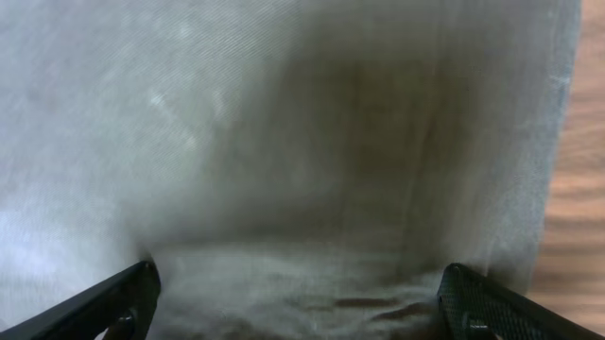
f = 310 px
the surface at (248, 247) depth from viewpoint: 10 cm.
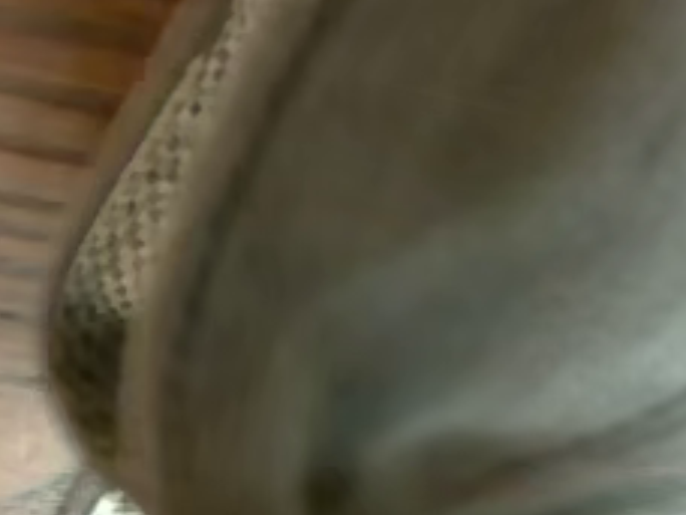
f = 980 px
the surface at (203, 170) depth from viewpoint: 8 cm.
